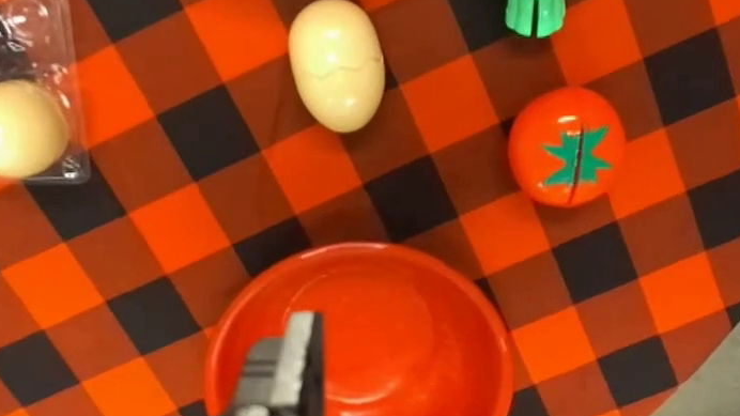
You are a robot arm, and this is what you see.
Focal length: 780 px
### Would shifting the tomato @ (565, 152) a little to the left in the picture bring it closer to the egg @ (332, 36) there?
yes

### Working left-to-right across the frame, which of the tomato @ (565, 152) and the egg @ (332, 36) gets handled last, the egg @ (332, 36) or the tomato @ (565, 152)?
the tomato

